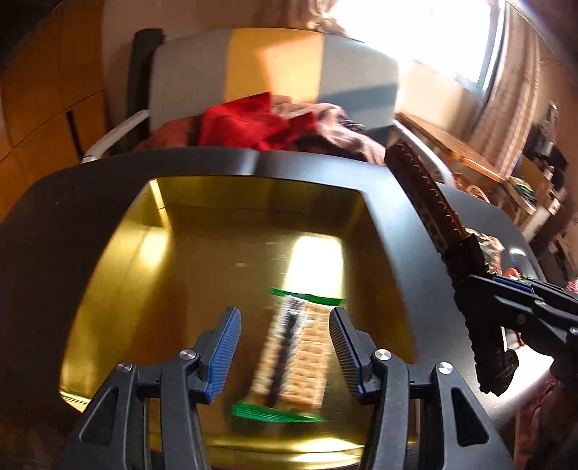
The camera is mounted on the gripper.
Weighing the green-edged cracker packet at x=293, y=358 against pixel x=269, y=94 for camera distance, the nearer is the green-edged cracker packet at x=293, y=358.
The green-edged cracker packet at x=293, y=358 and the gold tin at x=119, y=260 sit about 7.8 in from each other.
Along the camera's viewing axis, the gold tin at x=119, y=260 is 7.4 in out.
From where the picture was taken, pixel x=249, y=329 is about 7.5 in away.
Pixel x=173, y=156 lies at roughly 15.4 in from the camera.
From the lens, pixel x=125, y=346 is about 6.2 in away.
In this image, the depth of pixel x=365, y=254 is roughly 9.4 in.
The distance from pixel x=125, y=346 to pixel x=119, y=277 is 2.9 in.
